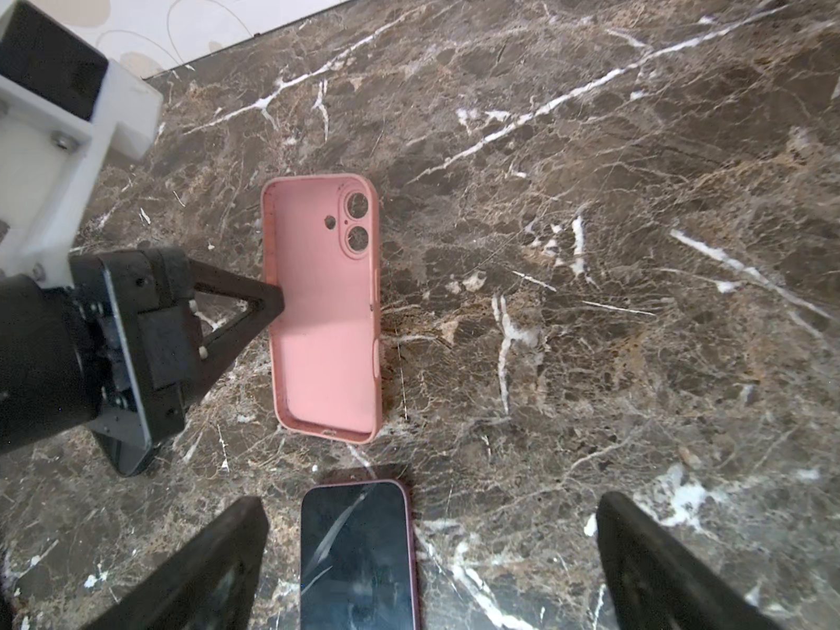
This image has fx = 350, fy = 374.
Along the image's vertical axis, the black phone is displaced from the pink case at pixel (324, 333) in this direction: down.
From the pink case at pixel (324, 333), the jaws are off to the right as seen in the photo.
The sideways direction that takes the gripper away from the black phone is right.
